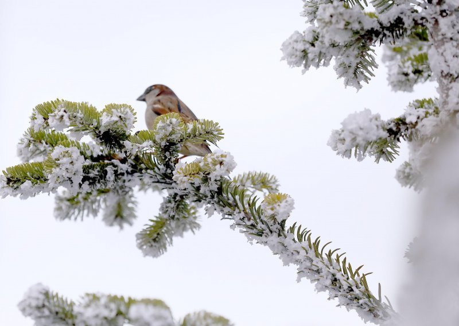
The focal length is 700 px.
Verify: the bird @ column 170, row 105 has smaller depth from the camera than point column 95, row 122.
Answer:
no
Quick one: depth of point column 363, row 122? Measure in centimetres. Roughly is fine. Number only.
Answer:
66
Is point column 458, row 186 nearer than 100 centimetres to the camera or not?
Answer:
yes
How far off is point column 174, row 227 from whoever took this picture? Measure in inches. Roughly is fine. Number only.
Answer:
33
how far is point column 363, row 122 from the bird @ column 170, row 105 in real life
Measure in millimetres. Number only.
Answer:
423
